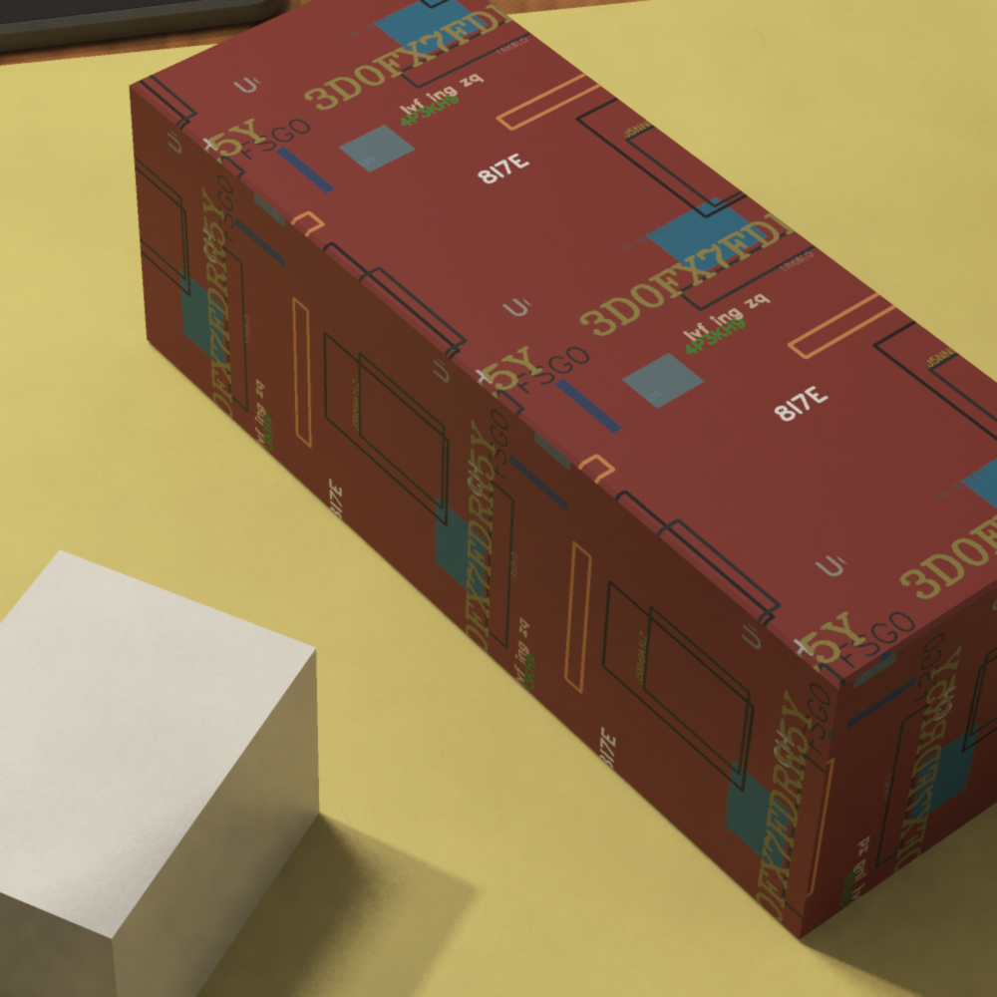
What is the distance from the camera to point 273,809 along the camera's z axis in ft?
1.842

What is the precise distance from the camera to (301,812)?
22.69 inches

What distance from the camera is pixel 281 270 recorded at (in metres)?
0.609

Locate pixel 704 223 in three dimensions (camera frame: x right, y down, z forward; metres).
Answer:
(0.039, -0.052, 0.599)

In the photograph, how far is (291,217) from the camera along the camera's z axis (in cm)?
59.7

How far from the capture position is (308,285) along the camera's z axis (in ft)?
1.979

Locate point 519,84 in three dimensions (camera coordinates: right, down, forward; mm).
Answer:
(4, -82, 628)

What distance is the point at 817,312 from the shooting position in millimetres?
583

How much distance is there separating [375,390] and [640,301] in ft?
0.180

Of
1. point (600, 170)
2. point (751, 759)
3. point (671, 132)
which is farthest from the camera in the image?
point (671, 132)

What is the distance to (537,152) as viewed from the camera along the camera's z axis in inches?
24.13

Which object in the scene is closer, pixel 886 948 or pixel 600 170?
pixel 886 948

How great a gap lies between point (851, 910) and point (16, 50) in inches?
11.95

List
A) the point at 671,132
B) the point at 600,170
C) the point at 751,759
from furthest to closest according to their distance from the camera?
the point at 671,132, the point at 600,170, the point at 751,759

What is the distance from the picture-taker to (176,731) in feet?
1.770

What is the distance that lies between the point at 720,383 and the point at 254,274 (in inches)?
4.08

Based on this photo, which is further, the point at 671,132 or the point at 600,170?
the point at 671,132

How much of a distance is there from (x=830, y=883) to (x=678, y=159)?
145 millimetres

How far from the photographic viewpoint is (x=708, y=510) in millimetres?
546

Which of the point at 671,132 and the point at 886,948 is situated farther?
the point at 671,132

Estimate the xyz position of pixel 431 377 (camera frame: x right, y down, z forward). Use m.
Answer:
(-0.012, -0.022, 0.581)

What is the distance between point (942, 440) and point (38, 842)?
17.2 centimetres

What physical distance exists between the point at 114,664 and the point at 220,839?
36 mm
